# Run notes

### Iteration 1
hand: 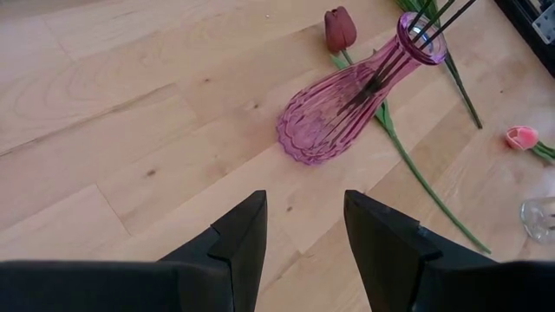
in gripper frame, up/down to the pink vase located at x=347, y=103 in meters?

up 0.022


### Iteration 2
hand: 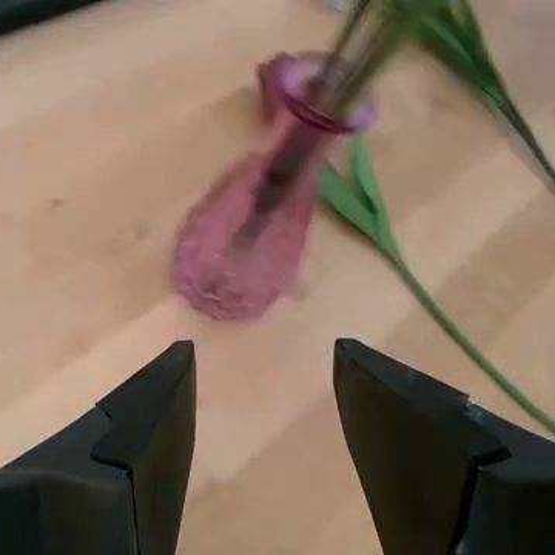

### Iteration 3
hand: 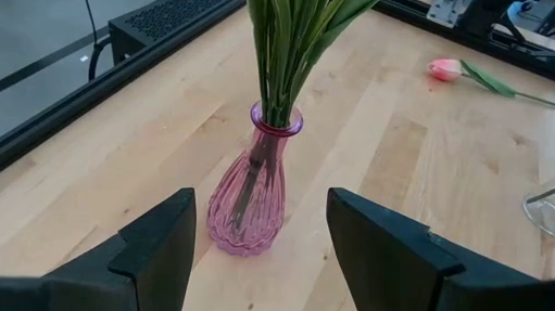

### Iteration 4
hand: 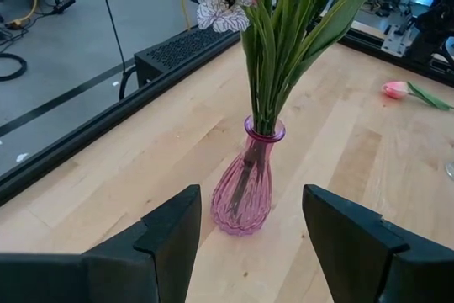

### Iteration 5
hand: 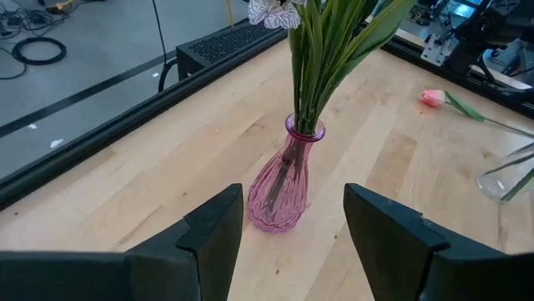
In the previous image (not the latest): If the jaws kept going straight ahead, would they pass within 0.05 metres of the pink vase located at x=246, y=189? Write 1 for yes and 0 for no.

0

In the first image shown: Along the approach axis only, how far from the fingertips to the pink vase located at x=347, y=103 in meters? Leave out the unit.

0.115


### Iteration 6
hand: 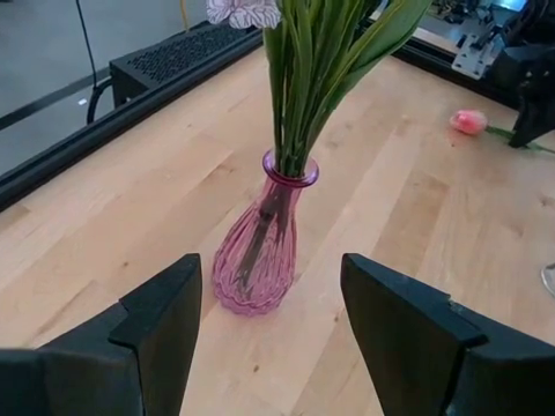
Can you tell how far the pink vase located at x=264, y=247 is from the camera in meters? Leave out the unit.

0.276

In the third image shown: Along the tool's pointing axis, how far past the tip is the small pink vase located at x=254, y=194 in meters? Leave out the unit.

0.152

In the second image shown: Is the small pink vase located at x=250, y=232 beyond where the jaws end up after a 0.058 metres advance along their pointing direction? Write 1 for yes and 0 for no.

1

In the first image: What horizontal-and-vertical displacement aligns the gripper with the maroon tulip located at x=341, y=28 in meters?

right 0.059 and up 0.087

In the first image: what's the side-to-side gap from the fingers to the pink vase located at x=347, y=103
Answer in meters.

right 0.040

